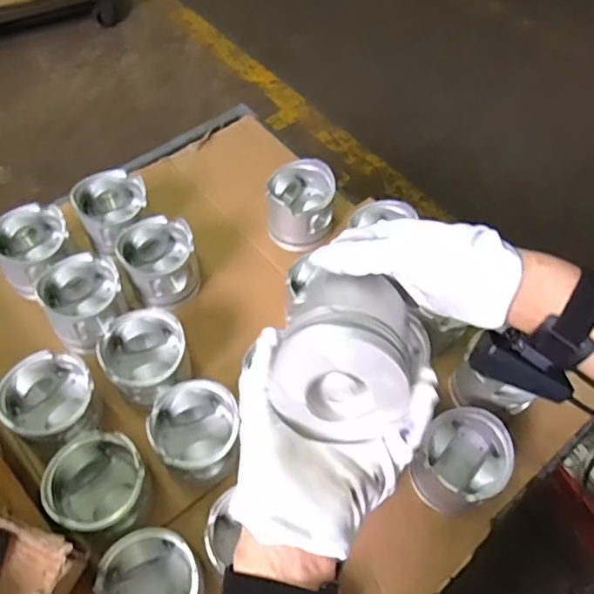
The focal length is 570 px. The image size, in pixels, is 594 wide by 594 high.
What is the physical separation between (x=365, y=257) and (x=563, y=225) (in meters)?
1.868

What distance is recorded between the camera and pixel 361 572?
23.69 inches

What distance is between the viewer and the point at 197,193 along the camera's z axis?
866 mm

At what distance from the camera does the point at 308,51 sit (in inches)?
95.99

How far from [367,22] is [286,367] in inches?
88.65

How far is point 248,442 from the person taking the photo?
37.4cm

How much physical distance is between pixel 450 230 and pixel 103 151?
180.3 centimetres

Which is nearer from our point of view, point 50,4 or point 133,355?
point 133,355

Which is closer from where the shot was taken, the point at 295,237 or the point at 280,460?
the point at 280,460

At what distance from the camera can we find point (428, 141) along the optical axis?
2273 mm

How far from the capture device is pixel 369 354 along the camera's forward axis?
0.356 meters

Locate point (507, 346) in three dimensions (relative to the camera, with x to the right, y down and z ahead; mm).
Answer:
(150, 35, 409)

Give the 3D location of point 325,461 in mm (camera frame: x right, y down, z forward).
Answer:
(18, 105, 367)

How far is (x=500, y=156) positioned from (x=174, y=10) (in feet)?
4.468

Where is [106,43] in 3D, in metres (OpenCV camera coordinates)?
(-0.719, -0.956, 2.163)

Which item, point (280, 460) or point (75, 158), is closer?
point (280, 460)

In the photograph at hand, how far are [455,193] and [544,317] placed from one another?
203.5 cm

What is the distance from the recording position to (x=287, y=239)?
80.4 centimetres

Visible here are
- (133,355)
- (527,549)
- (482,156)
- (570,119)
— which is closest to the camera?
(133,355)

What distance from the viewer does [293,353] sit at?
0.375 metres

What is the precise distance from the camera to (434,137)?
2241 mm

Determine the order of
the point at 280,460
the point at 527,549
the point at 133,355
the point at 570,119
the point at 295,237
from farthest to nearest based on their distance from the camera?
the point at 570,119 > the point at 527,549 > the point at 295,237 > the point at 133,355 > the point at 280,460

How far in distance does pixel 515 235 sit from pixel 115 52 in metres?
1.678
